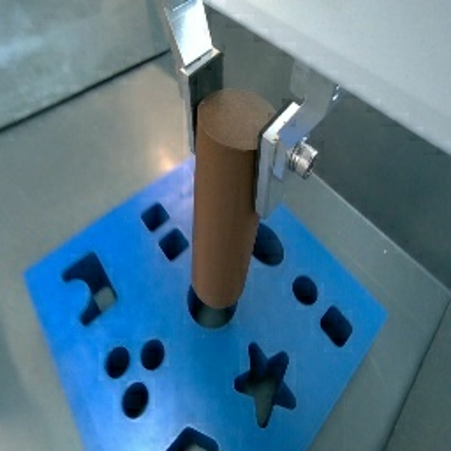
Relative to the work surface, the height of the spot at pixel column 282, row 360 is 42 millimeters.
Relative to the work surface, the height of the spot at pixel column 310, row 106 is 210 millimeters.
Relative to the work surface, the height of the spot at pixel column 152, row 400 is 52 millimeters.
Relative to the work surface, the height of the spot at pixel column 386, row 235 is 0 millimeters.
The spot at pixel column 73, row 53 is 39 millimeters above the work surface.
